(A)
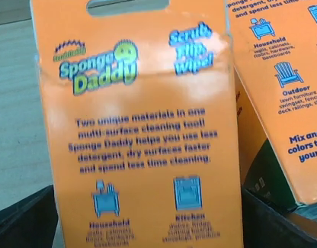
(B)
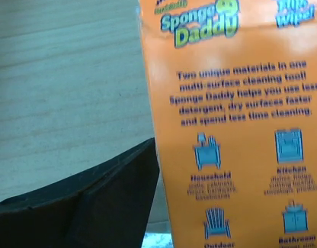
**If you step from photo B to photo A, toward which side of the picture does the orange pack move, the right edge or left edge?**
left edge

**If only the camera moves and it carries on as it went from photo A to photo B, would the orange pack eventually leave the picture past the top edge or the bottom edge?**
the top edge

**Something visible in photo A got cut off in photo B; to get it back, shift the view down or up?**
up

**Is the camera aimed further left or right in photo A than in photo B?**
right

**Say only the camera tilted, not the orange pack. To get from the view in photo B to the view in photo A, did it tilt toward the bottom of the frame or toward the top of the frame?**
toward the top of the frame

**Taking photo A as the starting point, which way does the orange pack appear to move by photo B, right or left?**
right

